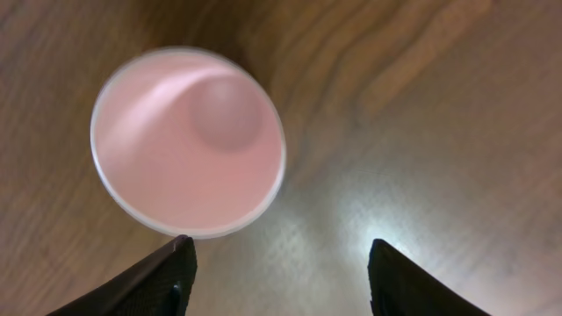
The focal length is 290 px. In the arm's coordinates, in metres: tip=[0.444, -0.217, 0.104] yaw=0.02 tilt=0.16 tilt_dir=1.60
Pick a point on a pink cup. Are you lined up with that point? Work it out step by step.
Pink cup: pixel (188, 140)
Spot straight below the gripper: (279, 164)
Error right in the picture ≈ -0.059 m
Error up in the picture ≈ 0.020 m
Picture right, in the arm's axes = (cos(yaw), sin(yaw)) = (cos(0.02), sin(0.02)) = (1.000, 0.020)
Picture up, in the arm's axes = (-sin(yaw), cos(yaw)) = (-0.020, 1.000)
Move = error right · picture right + error up · picture up = -0.059 · (1.000, 0.020) + 0.020 · (-0.020, 1.000) = (-0.059, 0.019) m
Target = tip + move = (0.444, -0.217) + (-0.059, 0.019) = (0.385, -0.198) m
Length of the move = √((-0.059)² + 0.019²) = 0.062 m
Lined up (within 0.02 m)? 0.062 ≥ 0.02, so no
